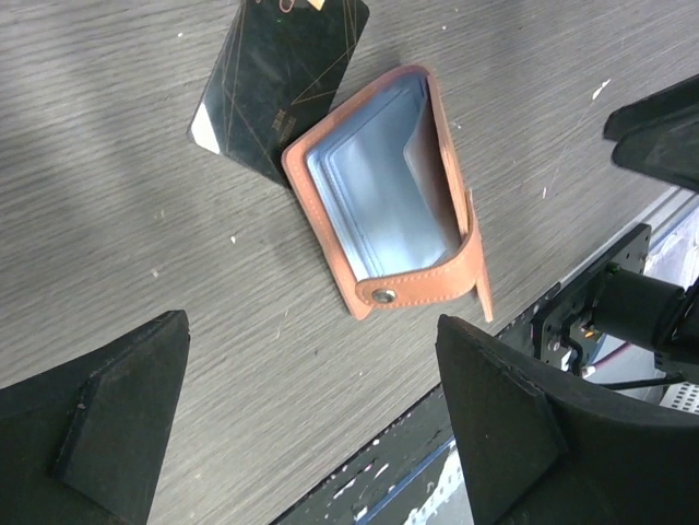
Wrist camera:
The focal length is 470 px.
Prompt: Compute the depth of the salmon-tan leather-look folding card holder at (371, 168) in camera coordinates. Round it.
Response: 21 cm

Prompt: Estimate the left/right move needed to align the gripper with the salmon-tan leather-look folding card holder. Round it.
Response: right: 3 cm

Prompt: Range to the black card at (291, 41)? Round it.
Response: 19 cm

